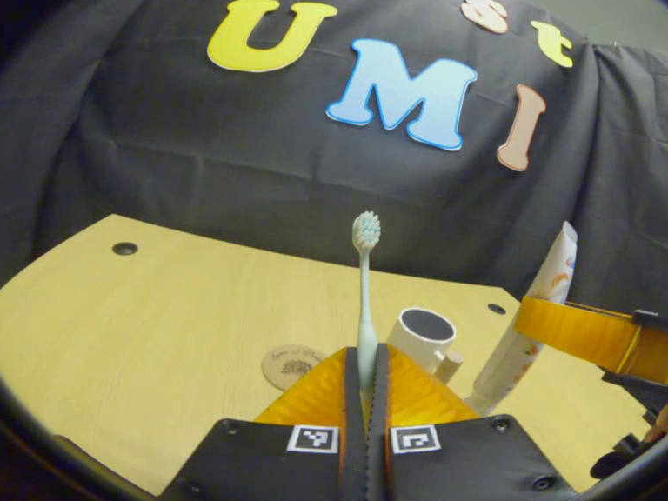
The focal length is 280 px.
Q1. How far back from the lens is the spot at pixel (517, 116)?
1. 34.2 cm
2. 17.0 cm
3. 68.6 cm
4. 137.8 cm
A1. 3

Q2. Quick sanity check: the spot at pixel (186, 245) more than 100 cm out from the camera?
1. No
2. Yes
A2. 1

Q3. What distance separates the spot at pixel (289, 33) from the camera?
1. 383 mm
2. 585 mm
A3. 2

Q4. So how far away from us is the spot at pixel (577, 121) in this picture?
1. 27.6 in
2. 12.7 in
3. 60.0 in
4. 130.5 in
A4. 1

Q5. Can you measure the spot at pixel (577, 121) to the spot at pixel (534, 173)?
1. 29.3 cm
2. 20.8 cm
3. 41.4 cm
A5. 3

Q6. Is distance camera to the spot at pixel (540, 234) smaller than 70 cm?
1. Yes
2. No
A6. 2

